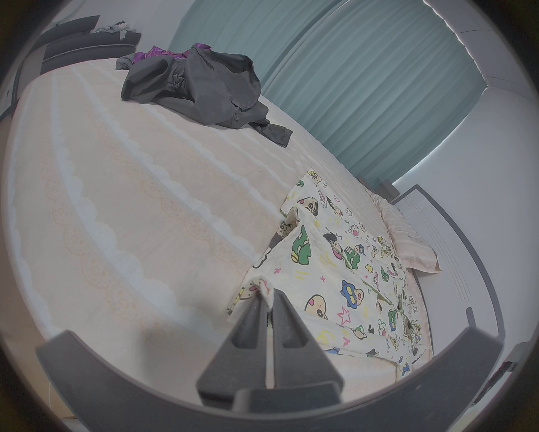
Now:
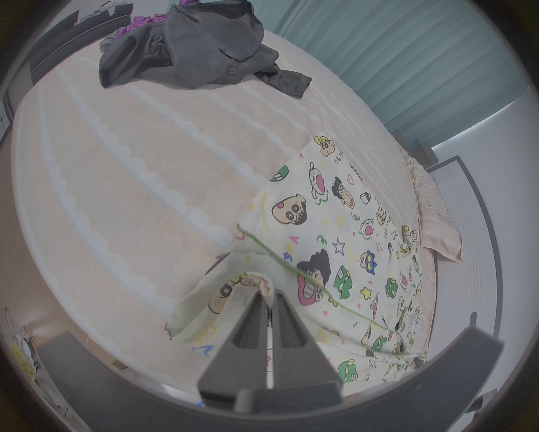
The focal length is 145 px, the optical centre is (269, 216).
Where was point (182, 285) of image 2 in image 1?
[208, 293]
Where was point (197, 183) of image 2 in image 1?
[219, 198]
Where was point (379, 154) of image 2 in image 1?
[349, 193]
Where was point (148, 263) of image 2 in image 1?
[169, 266]
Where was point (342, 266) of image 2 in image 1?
[343, 278]
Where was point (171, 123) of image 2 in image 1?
[191, 146]
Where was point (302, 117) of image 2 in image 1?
[289, 161]
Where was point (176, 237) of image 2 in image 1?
[201, 242]
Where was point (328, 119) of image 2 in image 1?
[307, 165]
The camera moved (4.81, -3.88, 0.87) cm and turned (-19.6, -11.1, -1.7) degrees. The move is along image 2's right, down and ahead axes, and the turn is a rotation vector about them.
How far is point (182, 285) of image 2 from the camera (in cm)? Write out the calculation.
Match in image 1: (208, 293)
Lens distortion: too large to triangulate
Estimated depth ≈ 10.4 cm
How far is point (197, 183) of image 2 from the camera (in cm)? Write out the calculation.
Match in image 1: (219, 198)
Lens distortion: small
With the camera's turn undone = (219, 198) rotated by (19.6, 11.1, 1.7) degrees = (247, 144)
Disparity in x = 247 - 197 = 50 px
Pixels from centre = 247 - 269 = -22 px
Depth = (focal length * move right - pixels from centre * move ahead) / disparity = (145 * 4.81 - (-22) * 0.87) / 50 = (697.45 - (-19.14)) / 50 = 716.59 / 50 = 14.3 cm
